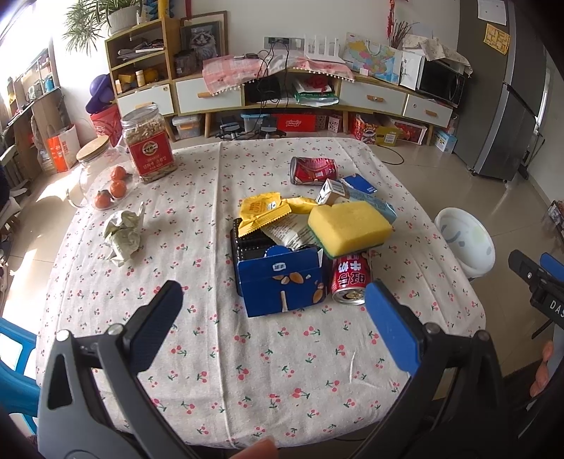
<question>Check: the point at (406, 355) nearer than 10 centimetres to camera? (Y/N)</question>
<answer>Y.</answer>
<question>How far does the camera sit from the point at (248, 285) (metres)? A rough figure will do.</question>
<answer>0.22 metres.</answer>
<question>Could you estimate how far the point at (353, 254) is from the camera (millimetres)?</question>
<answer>227 millimetres.</answer>
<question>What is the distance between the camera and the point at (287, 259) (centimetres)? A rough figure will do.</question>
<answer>22 centimetres.</answer>
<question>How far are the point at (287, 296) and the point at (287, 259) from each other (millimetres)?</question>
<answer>45 millimetres.</answer>
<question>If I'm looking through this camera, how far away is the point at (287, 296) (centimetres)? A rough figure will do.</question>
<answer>23 centimetres.</answer>
